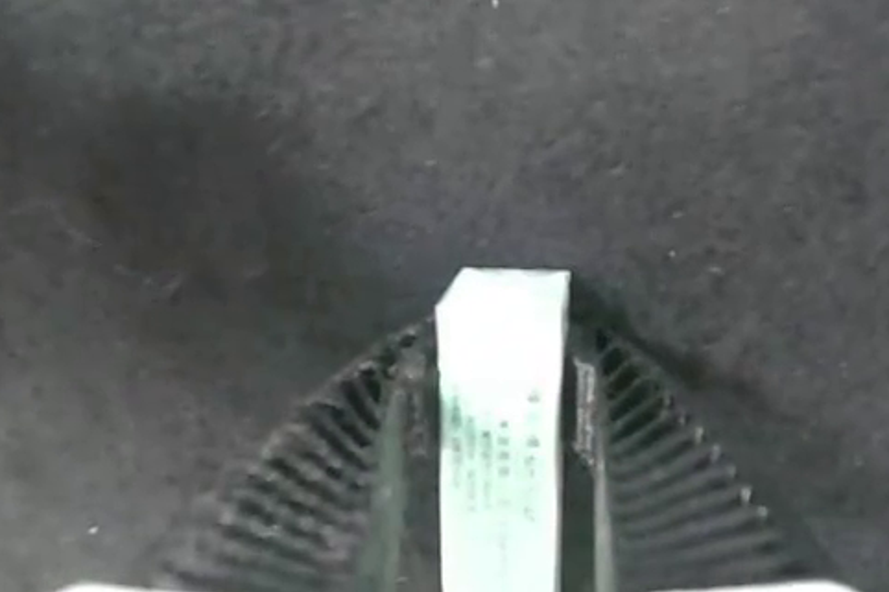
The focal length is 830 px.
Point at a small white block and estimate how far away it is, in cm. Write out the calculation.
Location: (498, 504)
Endpoints: (439, 476), (561, 480)
Size in pixels = √((561 - 439)² + (480 - 476)²) = 122 px
Actual size ≈ 1.8 cm
Depth = focal length × actual size / size in pixels = 830 × 1.8 / 122 = 12.2 cm
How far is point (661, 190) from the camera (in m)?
0.12
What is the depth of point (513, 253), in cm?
12.1
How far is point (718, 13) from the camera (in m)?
0.11
